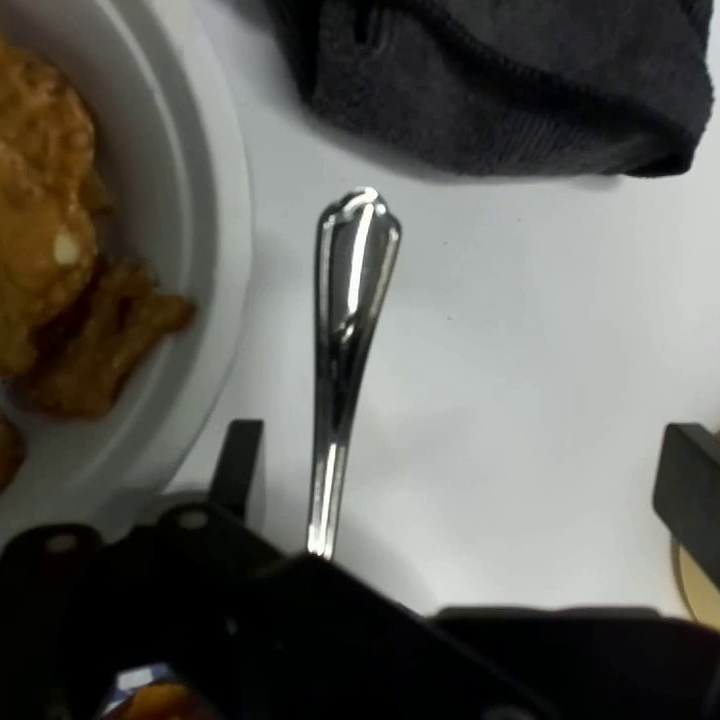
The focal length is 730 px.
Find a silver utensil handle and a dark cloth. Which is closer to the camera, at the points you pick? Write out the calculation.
Silver utensil handle: pixel (357, 238), depth ≈ 15.1 cm
Dark cloth: pixel (499, 86), depth ≈ 20.3 cm
Comparison: 15.1 < 20.3
Closer: silver utensil handle
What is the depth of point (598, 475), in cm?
25.4
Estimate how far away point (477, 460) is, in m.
0.235
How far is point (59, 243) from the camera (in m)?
0.148
